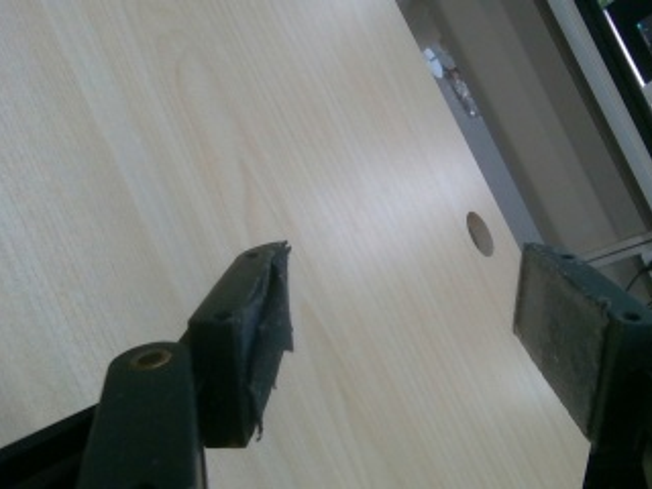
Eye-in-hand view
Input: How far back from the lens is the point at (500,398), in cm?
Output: About 35.8 cm.
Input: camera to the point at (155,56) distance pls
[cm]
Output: About 23.8 cm.
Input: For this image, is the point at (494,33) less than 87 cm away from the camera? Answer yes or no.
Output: No.
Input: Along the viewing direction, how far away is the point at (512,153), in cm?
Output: About 168.2 cm.
